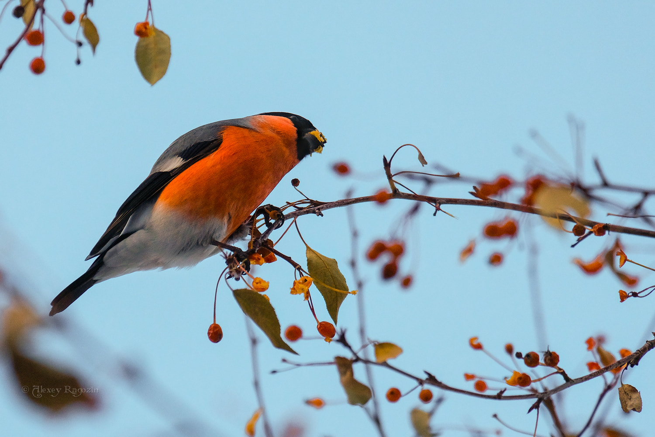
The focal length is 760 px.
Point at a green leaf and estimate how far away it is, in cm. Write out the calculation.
Position in the image: (327, 280)
Edges: (308, 245), (336, 322)
Span in the image = sqrt((336 - 308)^2 + (322 - 245)^2) = 82 px
Physical span: about 3.2 cm
Distance = focal length * physical span / span in the image = 760 * 3.2 / 82 = 29.7 cm
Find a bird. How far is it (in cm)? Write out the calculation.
Position in the image: (197, 196)
Edges: (49, 312), (303, 118)
Span in the image = sqrt((303 - 49)^2 + (312 - 118)^2) = 320 px
Physical span: about 16.5 cm
Distance = focal length * physical span / span in the image = 760 * 16.5 / 320 = 39.2 cm
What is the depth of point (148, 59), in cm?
29.2
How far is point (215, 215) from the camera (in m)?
0.39
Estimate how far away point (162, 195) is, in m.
0.40
